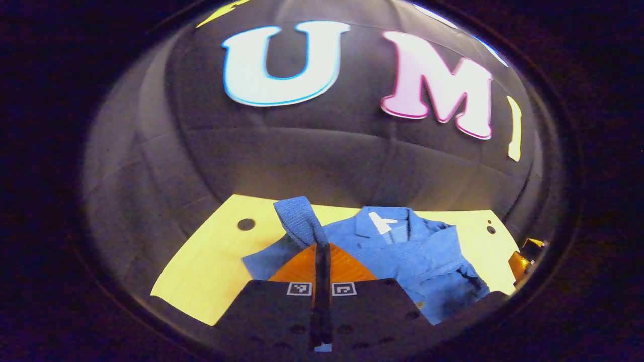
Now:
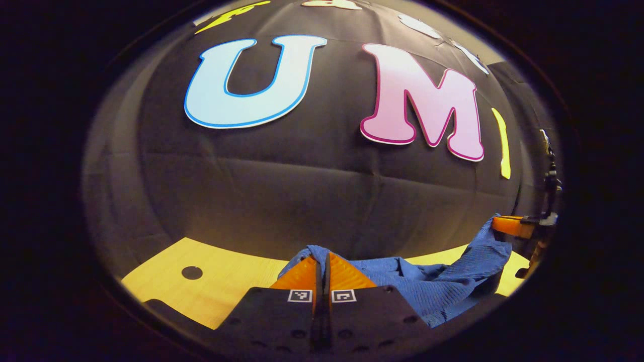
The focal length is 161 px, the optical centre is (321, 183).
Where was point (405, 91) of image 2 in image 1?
[422, 76]
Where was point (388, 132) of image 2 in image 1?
[404, 109]
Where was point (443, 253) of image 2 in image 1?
[446, 213]
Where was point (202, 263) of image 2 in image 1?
[253, 214]
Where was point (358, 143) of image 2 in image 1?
[380, 115]
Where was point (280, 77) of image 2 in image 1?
[312, 62]
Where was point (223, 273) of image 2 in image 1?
[272, 220]
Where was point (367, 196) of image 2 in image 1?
[385, 156]
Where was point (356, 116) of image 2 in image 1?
[378, 94]
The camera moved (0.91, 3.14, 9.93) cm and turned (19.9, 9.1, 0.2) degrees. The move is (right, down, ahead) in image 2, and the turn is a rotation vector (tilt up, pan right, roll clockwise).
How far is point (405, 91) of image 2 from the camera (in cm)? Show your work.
In image 1: (422, 76)
Lens distortion: too large to triangulate
Depth ≈ 25.8 cm
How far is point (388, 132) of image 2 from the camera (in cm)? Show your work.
In image 1: (404, 109)
Lens distortion: too large to triangulate
Depth ≈ 27.8 cm
